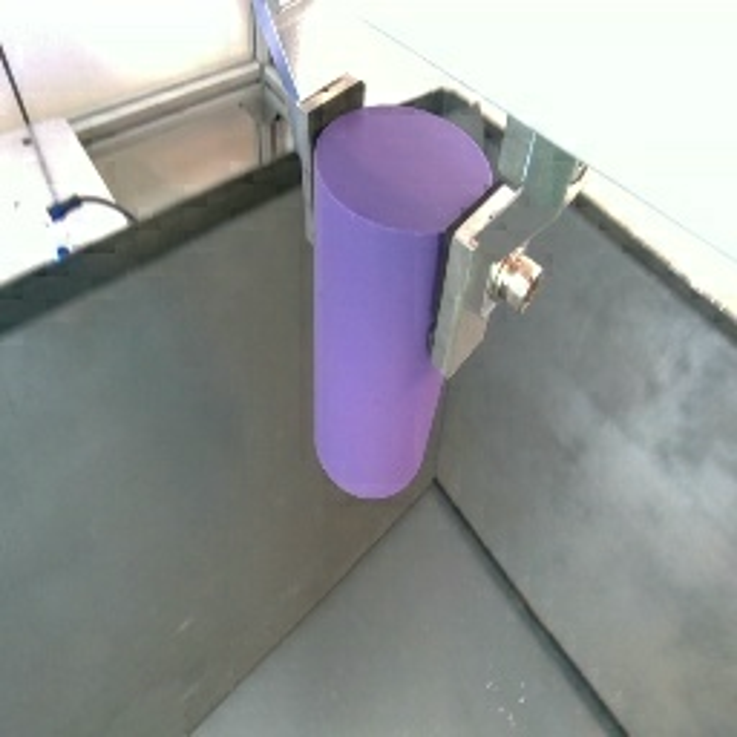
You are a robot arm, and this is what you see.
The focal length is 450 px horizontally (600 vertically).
Q1. What's the depth to point (695, 660)?
(A) 0.295 metres
(B) 0.567 metres
(C) 2.086 metres
(D) 1.087 metres
A1. A

Q2. How far away does point (136, 56) sit from the point where this was shot?
(A) 3.170 metres
(B) 1.461 metres
(C) 0.673 metres
A2. C

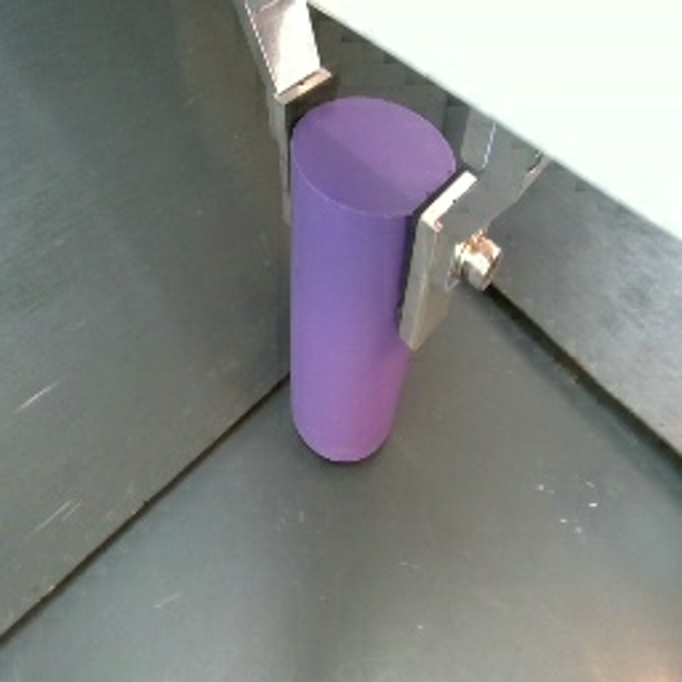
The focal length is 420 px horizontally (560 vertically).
Q3. What's the depth to point (169, 249)?
(A) 0.094 metres
(B) 0.172 metres
(C) 0.052 metres
A3. B

Q4. How far away does point (153, 318) sit from the point where this was shot?
(A) 0.687 metres
(B) 0.343 metres
(C) 0.171 metres
A4. C

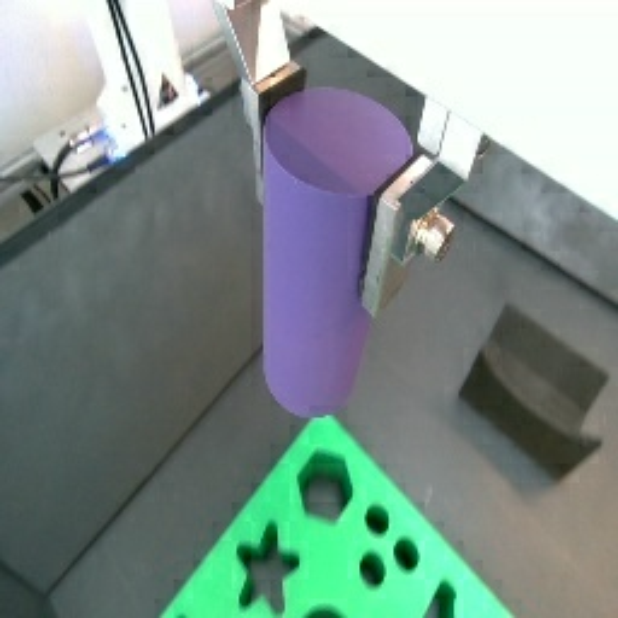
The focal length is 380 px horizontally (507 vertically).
Q5. What's the depth to point (498, 375)?
(A) 0.394 metres
(B) 1.708 metres
(C) 0.820 metres
(D) 0.189 metres
A5. A

Q6. How far away does point (561, 582) sit from the point where this was shot?
(A) 0.177 metres
(B) 0.731 metres
(C) 0.087 metres
(D) 0.359 metres
A6. D

